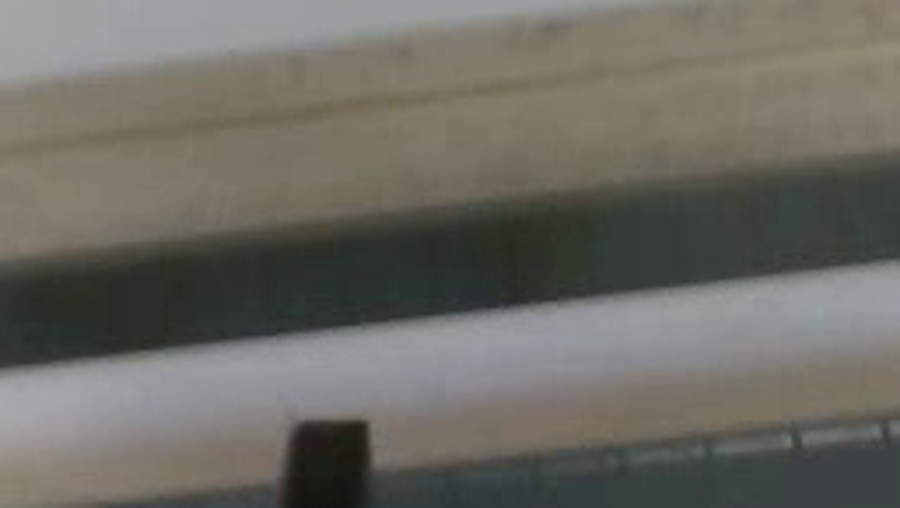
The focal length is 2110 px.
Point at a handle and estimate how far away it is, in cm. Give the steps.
Location: (485, 387)
Edges: (448, 320), (465, 459)
Size in pixels = √((465 − 448)² + (459 − 320)²) = 140 px
Actual size ≈ 2.1 cm
Depth = focal length × actual size / size in pixels = 2110 × 2.1 / 140 = 31.6 cm
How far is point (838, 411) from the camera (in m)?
0.317
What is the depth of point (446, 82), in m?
0.338
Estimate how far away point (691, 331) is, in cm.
31.3
